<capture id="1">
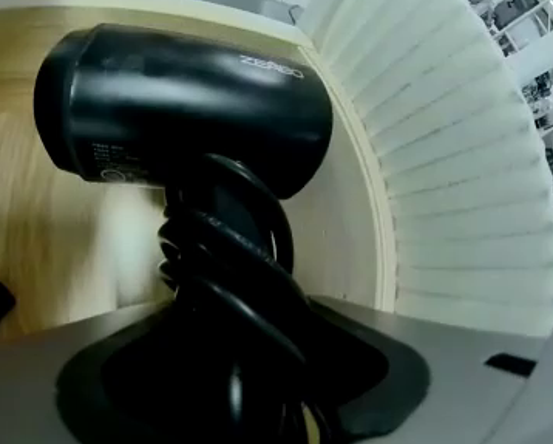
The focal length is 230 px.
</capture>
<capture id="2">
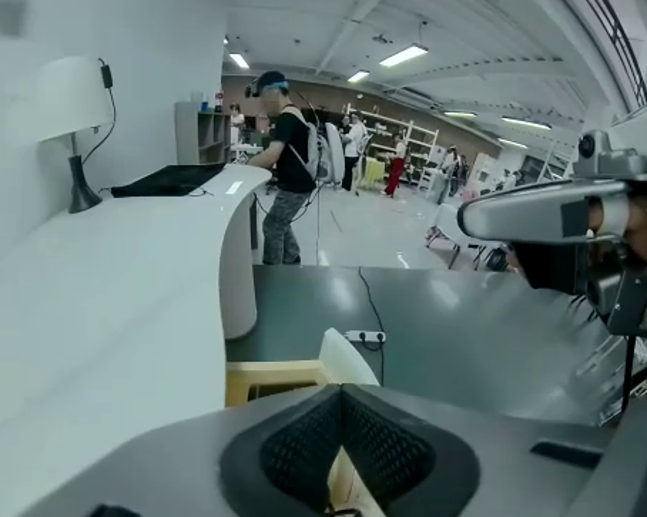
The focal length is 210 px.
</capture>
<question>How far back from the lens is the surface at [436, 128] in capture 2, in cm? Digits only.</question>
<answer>512.3</answer>
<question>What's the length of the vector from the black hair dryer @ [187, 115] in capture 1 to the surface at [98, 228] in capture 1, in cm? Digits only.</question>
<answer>11.5</answer>
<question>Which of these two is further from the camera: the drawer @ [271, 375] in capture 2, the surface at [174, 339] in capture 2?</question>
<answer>drawer @ [271, 375] in capture 2</answer>
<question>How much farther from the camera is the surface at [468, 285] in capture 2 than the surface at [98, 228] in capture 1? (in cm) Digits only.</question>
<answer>159.1</answer>
